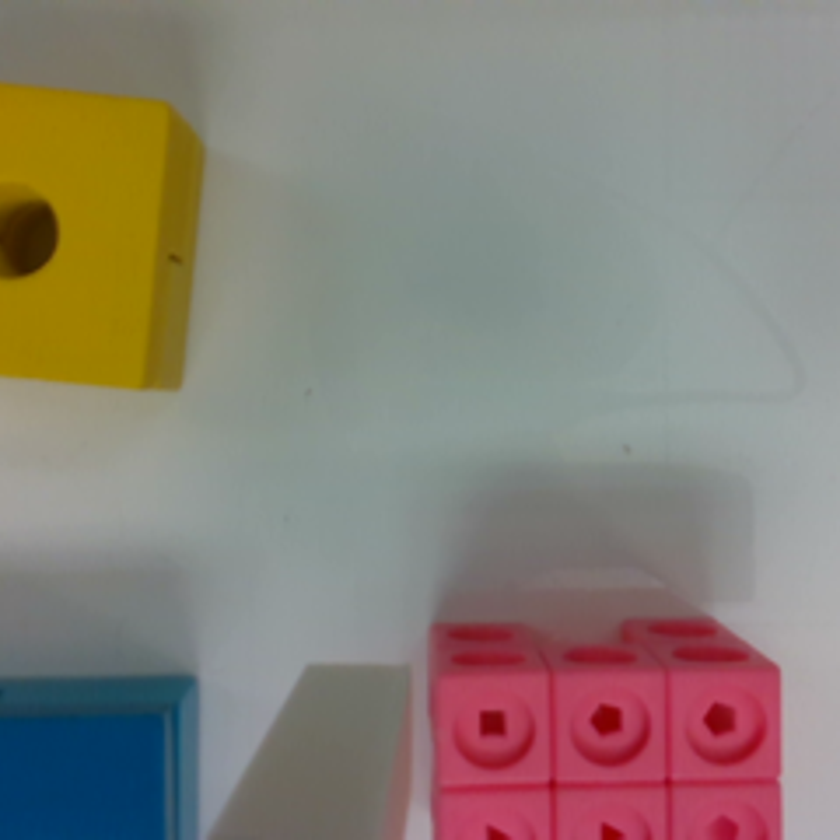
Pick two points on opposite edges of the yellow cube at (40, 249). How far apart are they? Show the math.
Real span ~ 4.8 cm
Endpoints: (28, 377), (56, 92)
Span in the image = sqrt((56 - 28)**2 + (377 - 92)**2) = 286 px
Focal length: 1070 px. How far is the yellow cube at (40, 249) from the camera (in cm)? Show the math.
Depth = focal length * real span / span in the image = 1070 * 4.8 / 286 = 18.0 cm
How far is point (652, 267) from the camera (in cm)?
21.2
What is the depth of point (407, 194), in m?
0.210
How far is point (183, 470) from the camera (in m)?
0.209
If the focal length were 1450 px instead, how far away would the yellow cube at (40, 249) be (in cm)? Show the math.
Depth = focal length * real span / span in the image = 1450 * 4.8 / 286 = 24.3 cm
